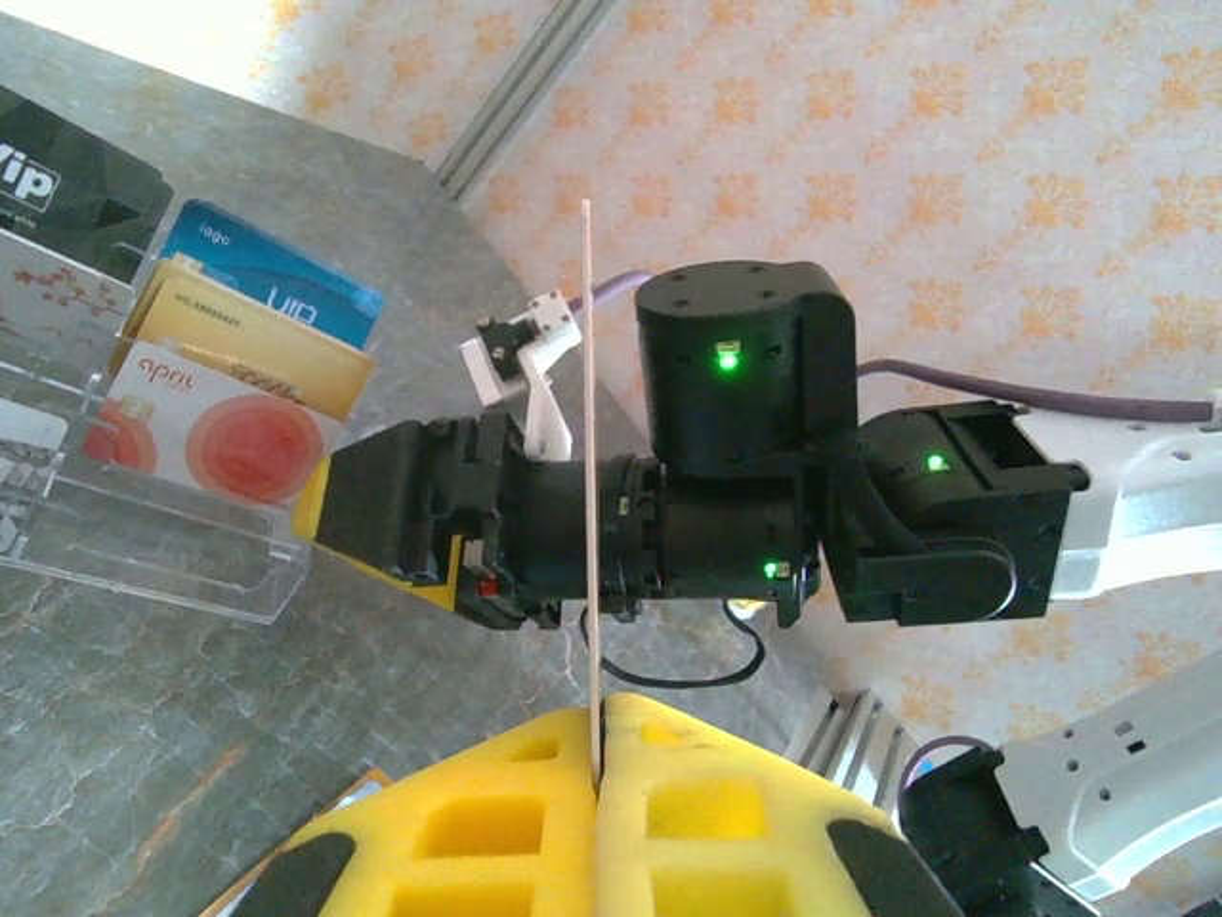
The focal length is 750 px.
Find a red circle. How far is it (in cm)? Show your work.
Position in the image: (252, 447)
Endpoints: (242, 496), (268, 396)
Apparent size = √((268 − 242)² + (496 − 396)²) = 103 px
True size ≈ 4.6 cm
Depth = focal length × true size / apparent size = 750 × 4.6 / 103 = 33.5 cm
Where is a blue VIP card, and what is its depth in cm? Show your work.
Position in the image: (239, 256)
Endpoints: (262, 300), (287, 246)
Apparent size = √((287 − 262)² + (300 − 246)²) = 60 px
True size ≈ 2.6 cm
Depth = focal length × true size / apparent size = 750 × 2.6 / 60 = 32.5 cm
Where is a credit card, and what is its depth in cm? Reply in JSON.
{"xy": [79, 195], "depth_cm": 27.6}
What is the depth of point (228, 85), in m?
0.637
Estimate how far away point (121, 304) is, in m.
0.268
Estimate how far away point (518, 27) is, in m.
0.792
